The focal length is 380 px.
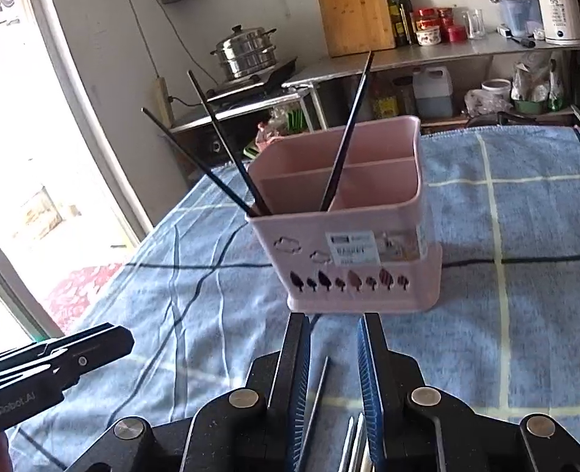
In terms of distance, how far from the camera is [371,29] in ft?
4.550

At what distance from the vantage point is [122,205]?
154.9cm

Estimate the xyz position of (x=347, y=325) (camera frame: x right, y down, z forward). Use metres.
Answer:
(0.050, 0.079, 0.323)

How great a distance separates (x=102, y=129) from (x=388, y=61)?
1.137 m

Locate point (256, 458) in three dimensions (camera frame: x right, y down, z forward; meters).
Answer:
(-0.008, 0.045, 0.066)

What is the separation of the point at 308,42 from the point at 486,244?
1.566 meters

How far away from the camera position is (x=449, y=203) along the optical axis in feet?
1.358

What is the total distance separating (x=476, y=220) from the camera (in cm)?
36.6

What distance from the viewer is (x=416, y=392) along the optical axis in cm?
7.8

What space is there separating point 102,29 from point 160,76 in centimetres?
37.7

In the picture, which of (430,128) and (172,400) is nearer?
(172,400)

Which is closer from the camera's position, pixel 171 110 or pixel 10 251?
pixel 171 110

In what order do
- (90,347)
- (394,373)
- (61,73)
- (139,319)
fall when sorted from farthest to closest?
(61,73), (139,319), (90,347), (394,373)

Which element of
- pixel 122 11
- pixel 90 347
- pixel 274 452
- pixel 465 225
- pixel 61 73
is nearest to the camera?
pixel 274 452

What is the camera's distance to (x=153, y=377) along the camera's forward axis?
1.138ft

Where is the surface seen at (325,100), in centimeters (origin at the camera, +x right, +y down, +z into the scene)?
(12.7, -51.4, 136.0)

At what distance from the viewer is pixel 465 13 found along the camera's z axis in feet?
4.062

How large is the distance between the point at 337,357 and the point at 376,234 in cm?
10.7

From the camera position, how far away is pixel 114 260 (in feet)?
7.506

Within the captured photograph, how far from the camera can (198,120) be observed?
1503 mm

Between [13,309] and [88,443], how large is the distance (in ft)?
3.752

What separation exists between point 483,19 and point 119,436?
166.0 centimetres

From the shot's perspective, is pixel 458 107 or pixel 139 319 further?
pixel 458 107
